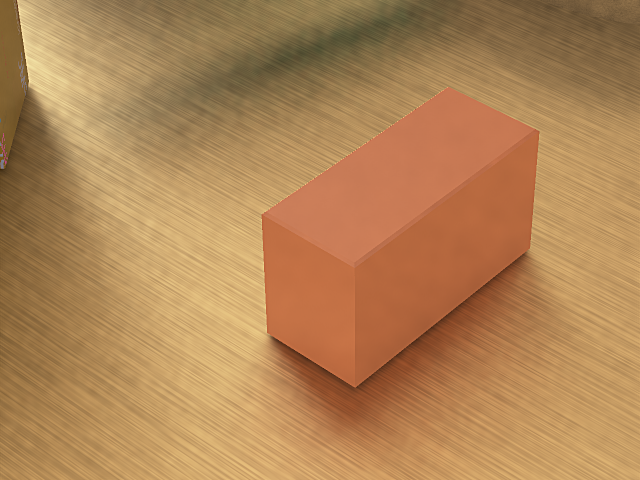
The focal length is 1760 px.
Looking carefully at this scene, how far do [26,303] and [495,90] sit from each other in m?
0.207

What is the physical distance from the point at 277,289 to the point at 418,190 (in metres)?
0.055

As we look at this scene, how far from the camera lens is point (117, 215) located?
0.631m

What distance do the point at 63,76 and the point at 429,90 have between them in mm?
145

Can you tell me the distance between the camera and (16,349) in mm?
578

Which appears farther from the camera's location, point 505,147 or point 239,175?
point 239,175

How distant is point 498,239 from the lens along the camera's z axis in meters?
0.591

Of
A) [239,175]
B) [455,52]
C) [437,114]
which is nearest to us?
[437,114]

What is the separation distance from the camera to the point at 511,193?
58.4 centimetres

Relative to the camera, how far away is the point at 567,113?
0.675m

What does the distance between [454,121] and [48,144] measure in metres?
0.168

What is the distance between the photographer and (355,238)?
0.537 meters

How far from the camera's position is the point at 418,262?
0.557 metres

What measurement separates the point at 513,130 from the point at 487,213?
2.9cm

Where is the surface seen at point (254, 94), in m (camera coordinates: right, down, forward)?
(-0.026, -0.057, 0.688)

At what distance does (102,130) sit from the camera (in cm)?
67.1

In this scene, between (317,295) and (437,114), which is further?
(437,114)

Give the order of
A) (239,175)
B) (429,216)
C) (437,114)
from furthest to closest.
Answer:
(239,175), (437,114), (429,216)

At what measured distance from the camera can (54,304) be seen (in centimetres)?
59.5

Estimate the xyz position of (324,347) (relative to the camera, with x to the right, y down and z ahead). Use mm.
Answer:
(1, 34, 561)

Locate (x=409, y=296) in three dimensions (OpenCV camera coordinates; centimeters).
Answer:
(2.9, 1.8, 56.2)

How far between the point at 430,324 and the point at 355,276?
59mm

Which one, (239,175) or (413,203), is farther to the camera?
(239,175)
